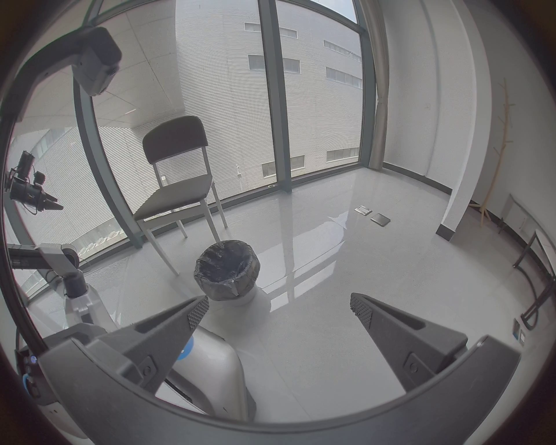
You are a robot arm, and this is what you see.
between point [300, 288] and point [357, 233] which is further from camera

point [357, 233]

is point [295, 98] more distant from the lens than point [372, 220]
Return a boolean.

True

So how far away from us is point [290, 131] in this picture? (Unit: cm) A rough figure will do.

135

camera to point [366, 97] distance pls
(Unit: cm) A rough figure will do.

151

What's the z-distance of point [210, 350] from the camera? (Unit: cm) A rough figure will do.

29

